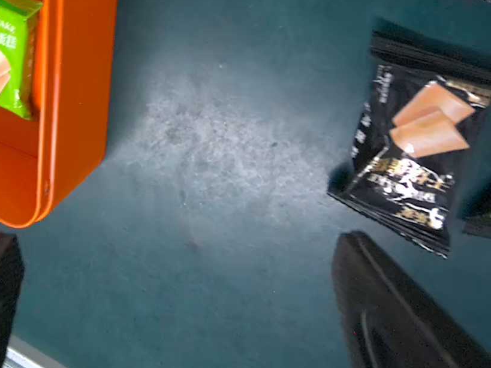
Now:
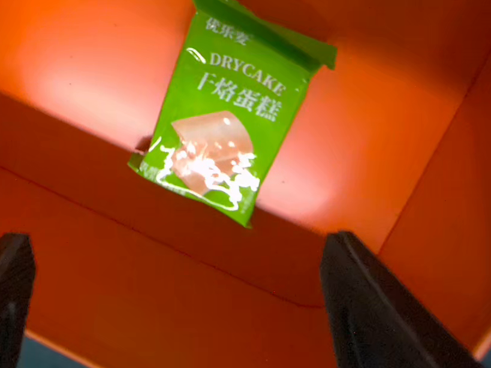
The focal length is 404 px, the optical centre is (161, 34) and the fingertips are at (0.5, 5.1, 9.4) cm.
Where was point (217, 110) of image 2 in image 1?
out of view
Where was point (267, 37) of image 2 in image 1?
[0, 1]
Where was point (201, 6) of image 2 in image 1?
out of view
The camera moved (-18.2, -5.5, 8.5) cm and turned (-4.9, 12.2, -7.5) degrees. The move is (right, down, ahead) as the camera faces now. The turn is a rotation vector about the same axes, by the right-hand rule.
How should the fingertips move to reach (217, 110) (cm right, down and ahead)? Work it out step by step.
In image 1: out of view, so can't triangulate
Depth ~ 14.5 cm
Right of the camera = (x - centre x) * depth / focal length = (217 - 161) * 14.5 / 404 = 2.0 cm
Down from the camera = (y - centre y) * depth / focal length = (110 - 34) * 14.5 / 404 = 2.7 cm
From the fingertips = (right, down, depth) - fingertips = (2.0, 2.7, 14.5) - (0.5, 5.1, 9.4) = (1.5, -2.4, 5.1) cm
Between the fingers? no
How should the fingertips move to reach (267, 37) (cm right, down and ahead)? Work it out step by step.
In image 1: (0, 1)
Lens distortion: small
Corrected for the turn = (0, 1) rotated by (4.9, -12.2, 7.5) degrees = (-105, -70)
Disparity in x = -105 - 267 = -372 px
Pixels from centre = -105 - 161 = -266 px
Depth = (focal length * move right - pixels from centre * move ahead) / disparity = (404 * (-18.2) - (-266) * 8.5) / (-372) = (-7352.8 - (-2261)) / (-372) = -5091.8 / (-372) = 13.7 cm
Right of the camera = (x - centre x) * depth / focal length = (267 - 161) * 13.7 / 404 = 3.6 cm
Down from the camera = (y - centre y) * depth / focal length = (37 - 34) * 13.7 / 404 = 0.1 cm
From the fingertips = (right, down, depth) - fingertips = (3.6, 0.1, 13.7) - (0.5, 5.1, 9.4) = (3.1, -5.0, 4.3) cm
Between the fingers? no
